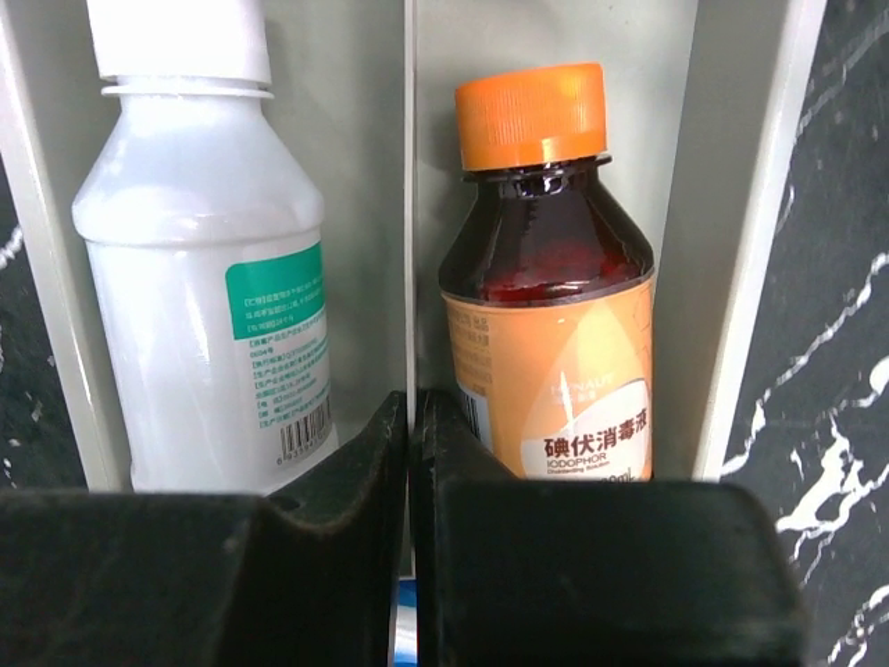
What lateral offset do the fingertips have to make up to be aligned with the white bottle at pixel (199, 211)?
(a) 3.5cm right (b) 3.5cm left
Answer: b
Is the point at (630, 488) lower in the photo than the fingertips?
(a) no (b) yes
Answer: b
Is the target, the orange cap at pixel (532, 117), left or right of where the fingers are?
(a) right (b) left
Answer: a
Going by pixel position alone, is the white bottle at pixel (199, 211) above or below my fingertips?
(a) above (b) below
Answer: a
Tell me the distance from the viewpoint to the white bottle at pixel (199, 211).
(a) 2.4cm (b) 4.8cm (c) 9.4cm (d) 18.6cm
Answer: c
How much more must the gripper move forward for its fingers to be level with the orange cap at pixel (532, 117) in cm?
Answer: 1.4cm.
